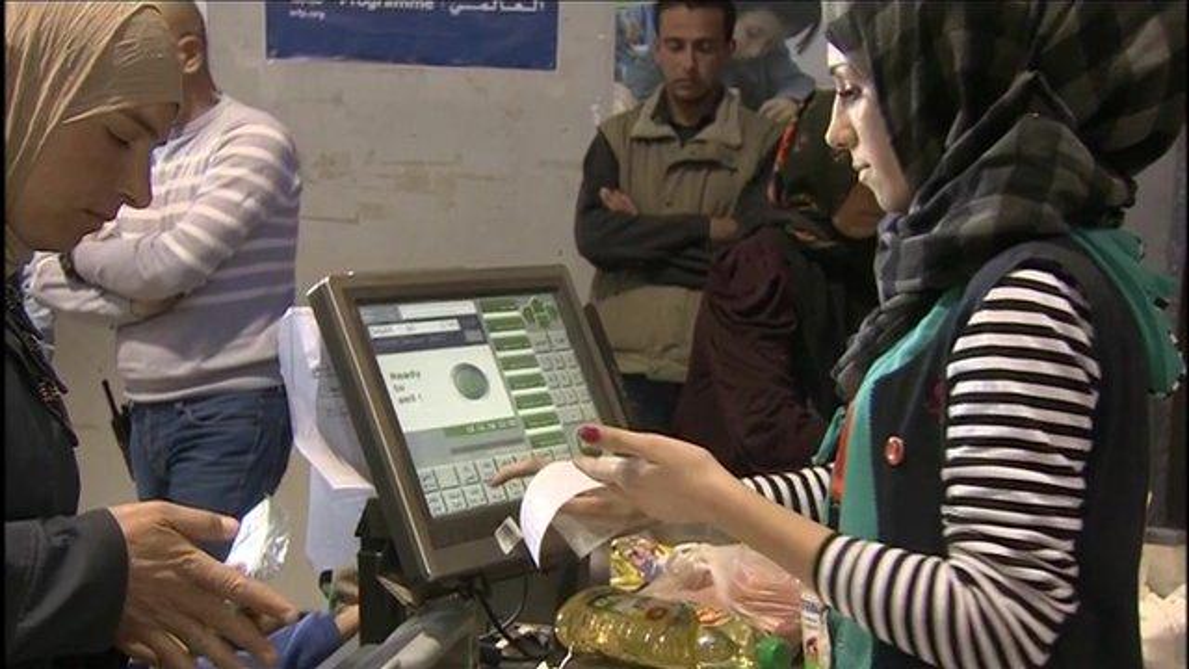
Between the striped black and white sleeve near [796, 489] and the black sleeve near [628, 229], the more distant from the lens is the black sleeve.
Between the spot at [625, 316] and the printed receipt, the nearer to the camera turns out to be the printed receipt.
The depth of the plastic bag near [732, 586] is 3.21 metres.
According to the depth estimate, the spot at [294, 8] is 5.52 metres from the camera.
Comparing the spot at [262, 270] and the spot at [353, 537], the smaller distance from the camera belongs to the spot at [353, 537].
